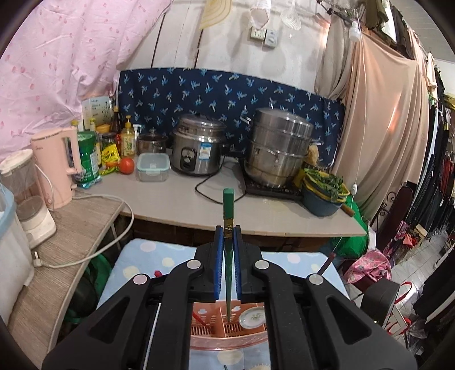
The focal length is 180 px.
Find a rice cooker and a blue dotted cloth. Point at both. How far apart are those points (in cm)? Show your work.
Rice cooker: at (199, 139), depth ≈ 72.1 cm
Blue dotted cloth: at (141, 256), depth ≈ 41.9 cm
Gap across the image ≈ 41.3 cm
Depth gap = 72.1 − 41.9 = 30.2 cm
Total distance = √(gap across the image² + depth gap²) = √(41.3² + 30.2²) = 51.2 cm
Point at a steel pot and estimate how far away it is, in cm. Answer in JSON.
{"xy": [149, 143], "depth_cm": 84.7}
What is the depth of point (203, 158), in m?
0.761
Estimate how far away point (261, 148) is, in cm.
69.4
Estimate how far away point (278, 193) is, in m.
0.754
